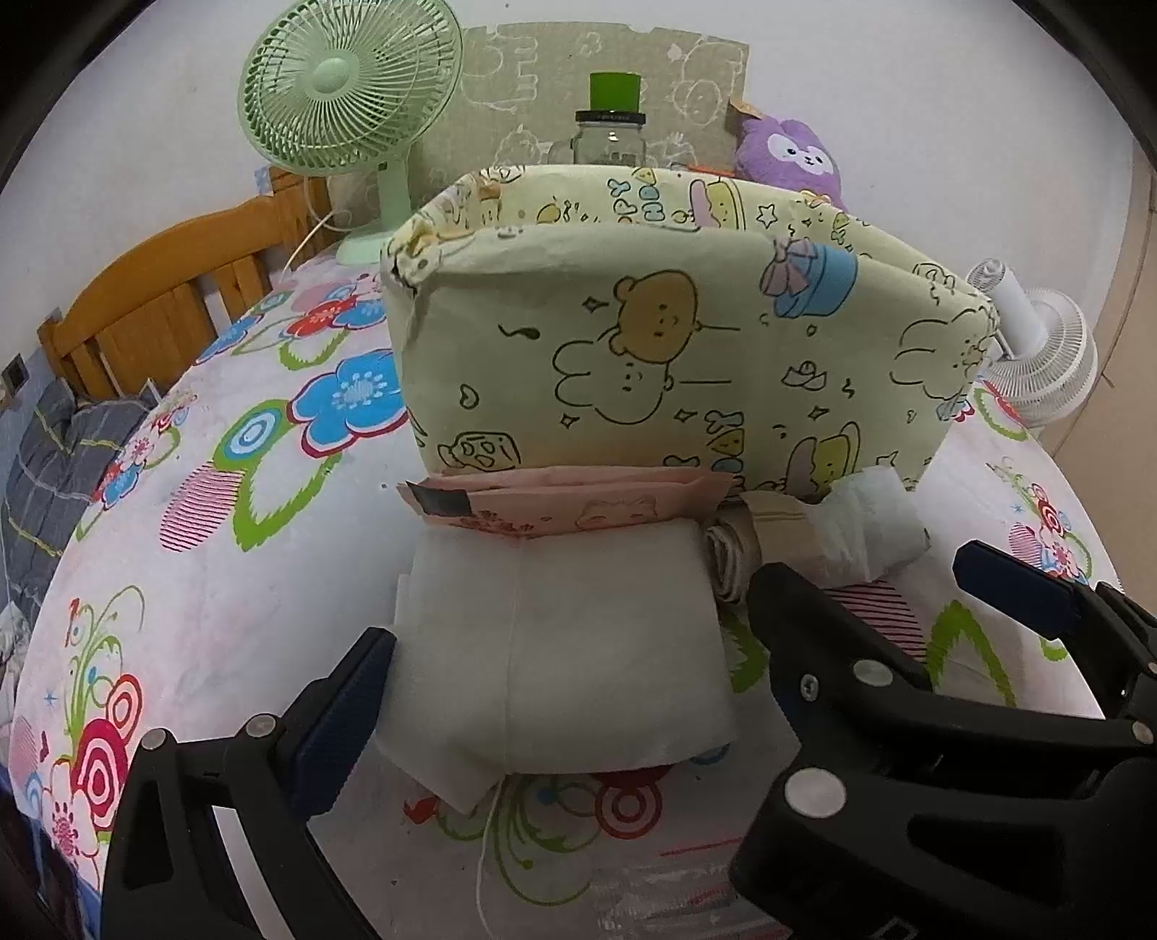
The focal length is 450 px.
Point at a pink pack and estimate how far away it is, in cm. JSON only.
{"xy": [564, 502], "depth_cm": 12.1}
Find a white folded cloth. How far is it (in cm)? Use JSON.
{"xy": [557, 643], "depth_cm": 10.2}
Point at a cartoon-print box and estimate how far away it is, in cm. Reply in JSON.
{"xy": [687, 347], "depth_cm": 9.9}
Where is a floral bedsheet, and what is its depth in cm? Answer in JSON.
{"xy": [217, 549], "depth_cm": 14.2}
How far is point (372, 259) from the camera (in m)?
0.366
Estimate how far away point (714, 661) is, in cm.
10.1
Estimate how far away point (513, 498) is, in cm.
11.8
